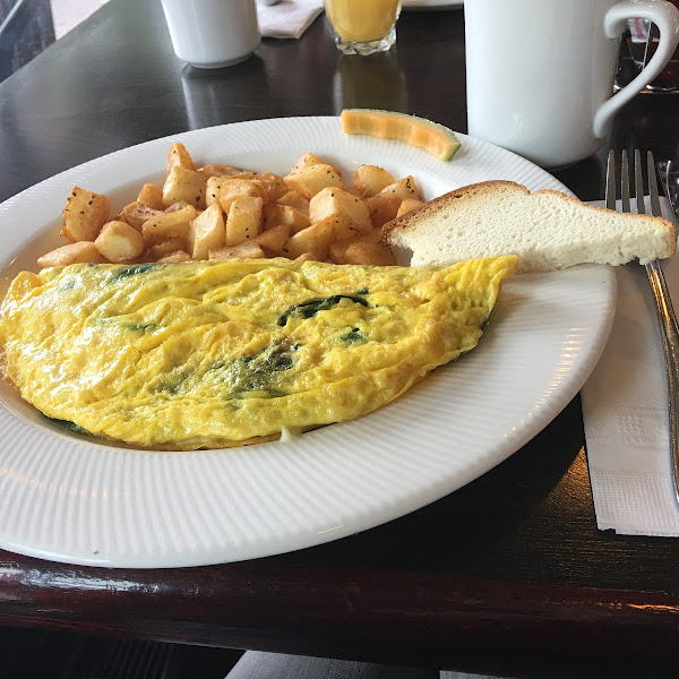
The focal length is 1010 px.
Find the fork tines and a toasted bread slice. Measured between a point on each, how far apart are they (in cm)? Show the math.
Fork tines: pixel (628, 183), depth ≈ 41.0 cm
Toasted bread slice: pixel (527, 229), depth ≈ 37.7 cm
Gap in the image plane ≈ 5.2 cm
Depth gap = 41.0 - 37.7 = 3.3 cm
Straight-line distance = √(gap in the image plane² + depth gap²) = √(5.2² + 3.3²) = 6.2 cm
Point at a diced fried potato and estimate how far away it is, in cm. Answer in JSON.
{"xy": [71, 255], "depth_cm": 41.7}
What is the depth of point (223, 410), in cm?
32.7
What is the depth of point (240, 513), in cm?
29.8
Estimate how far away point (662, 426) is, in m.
0.319
